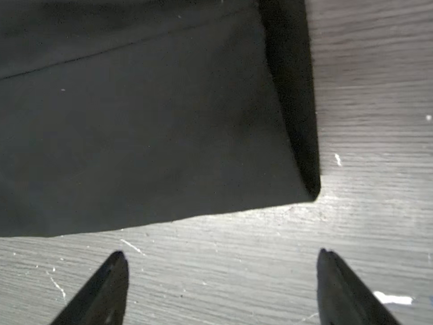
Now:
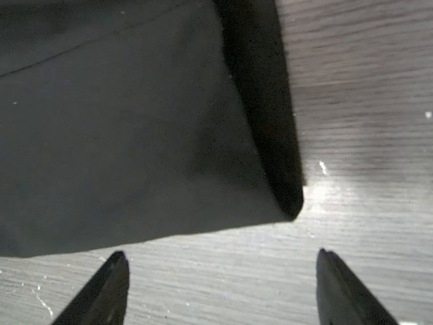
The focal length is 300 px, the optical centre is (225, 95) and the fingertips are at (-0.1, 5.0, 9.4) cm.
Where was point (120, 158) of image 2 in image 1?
[158, 143]
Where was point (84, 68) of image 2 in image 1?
[139, 61]
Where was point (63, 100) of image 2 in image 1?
[114, 88]
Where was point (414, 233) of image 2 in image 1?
[412, 217]
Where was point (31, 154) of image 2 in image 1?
[75, 137]
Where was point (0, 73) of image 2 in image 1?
[54, 61]
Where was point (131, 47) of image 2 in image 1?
[183, 47]
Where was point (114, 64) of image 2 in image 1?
[166, 60]
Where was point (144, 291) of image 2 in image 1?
[162, 272]
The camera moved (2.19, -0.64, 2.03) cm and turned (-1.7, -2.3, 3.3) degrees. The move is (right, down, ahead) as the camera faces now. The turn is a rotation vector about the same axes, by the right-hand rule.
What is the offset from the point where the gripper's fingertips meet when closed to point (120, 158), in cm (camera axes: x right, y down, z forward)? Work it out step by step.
In image 1: (158, 143)
Lens distortion: small
With the camera's turn undone = (158, 143) rotated by (1.7, 2.3, -3.3) degrees = (173, 137)
Parallax in x = 173 - 120 = 53 px
Pixels from centre = 173 - 225 = -52 px
Depth = (focal length * move right - pixels from centre * move ahead) / parallax = (300 * 2.19 - (-52) * 2.03) / 53 = (657 - (-105.56)) / 53 = 762.56 / 53 = 14.4 cm
Right of the camera: about -5.1 cm
Down from the camera: about 2.8 cm
Offset = (right, down, depth) - fingertips = (-5.1, 2.8, 14.4) - (-0.1, 5.0, 9.4) = (-5.0, -2.2, 5.0) cm
Would the fingertips close on that exact spot? no
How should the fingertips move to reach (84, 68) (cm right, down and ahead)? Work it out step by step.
In image 1: (139, 61)
Lens distortion: small
With the camera's turn undone = (139, 61) rotated by (1.7, 2.3, -3.3) degrees = (150, 57)
Parallax in x = 150 - 84 = 66 px
Pixels from centre = 150 - 225 = -75 px
Depth = (focal length * move right - pixels from centre * move ahead) / parallax = (300 * 2.19 - (-75) * 2.03) / 66 = (657 - (-152.25)) / 66 = 809.25 / 66 = 12.3 cm
Right of the camera = (x - centre x) * depth / focal length = (84 - 225) * 12.3 / 300 = -5.8 cm
Down from the camera = (y - centre y) * depth / focal length = (68 - 95) * 12.3 / 300 = -1.1 cm
Offset = (right, down, depth) - fingertips = (-5.8, -1.1, 12.3) - (-0.1, 5.0, 9.4) = (-5.7, -6.1, 2.9) cm
Would the fingertips close on that exact spot? no
